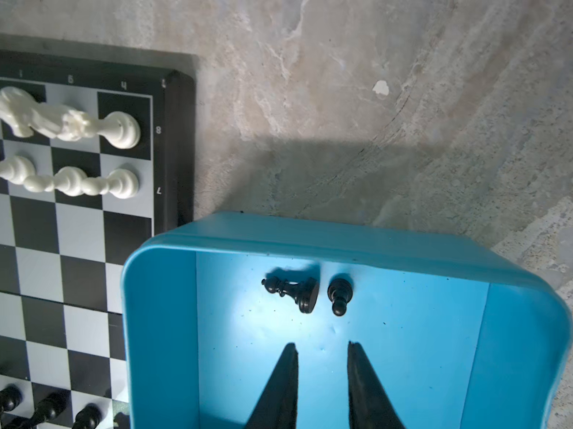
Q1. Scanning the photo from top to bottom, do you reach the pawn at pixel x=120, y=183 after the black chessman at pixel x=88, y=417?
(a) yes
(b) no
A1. (b) no

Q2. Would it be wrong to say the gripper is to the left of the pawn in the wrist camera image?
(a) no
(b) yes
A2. (b) yes

